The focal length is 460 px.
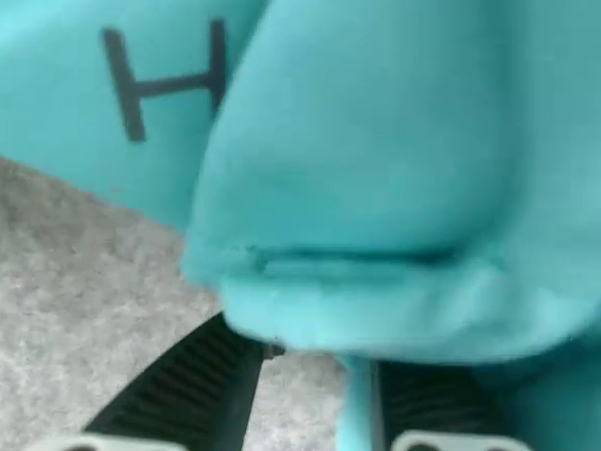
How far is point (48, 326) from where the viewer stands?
0.434ft

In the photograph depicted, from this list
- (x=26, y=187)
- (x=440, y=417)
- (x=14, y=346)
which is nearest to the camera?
(x=440, y=417)

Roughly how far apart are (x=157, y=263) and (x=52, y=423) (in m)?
0.07

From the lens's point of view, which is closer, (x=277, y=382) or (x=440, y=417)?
(x=440, y=417)

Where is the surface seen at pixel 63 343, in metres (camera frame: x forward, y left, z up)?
(0.135, 0.067, -0.034)

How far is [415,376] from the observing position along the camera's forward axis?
3.70 inches

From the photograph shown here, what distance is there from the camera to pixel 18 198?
0.12 m

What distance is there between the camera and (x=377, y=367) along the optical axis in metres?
0.10

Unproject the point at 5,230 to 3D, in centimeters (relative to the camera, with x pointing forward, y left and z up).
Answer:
(12.0, 7.5, -0.1)

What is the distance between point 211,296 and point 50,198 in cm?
4.6

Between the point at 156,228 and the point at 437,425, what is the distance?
0.08m

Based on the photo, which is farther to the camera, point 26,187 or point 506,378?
point 26,187

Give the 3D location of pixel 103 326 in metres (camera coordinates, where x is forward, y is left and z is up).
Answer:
(0.132, 0.055, -0.028)

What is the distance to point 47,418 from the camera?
14.8 centimetres

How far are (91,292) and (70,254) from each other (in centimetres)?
1.2

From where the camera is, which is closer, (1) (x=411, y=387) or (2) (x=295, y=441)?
(1) (x=411, y=387)

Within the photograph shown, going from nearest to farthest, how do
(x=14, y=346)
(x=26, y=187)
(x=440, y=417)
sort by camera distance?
(x=440, y=417) → (x=26, y=187) → (x=14, y=346)

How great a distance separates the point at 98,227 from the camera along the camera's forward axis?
11.9 cm

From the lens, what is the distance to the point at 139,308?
129mm

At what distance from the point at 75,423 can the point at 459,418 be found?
0.12 meters

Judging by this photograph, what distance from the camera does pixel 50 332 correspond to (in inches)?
5.25

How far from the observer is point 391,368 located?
0.10 m

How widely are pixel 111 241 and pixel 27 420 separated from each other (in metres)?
0.07
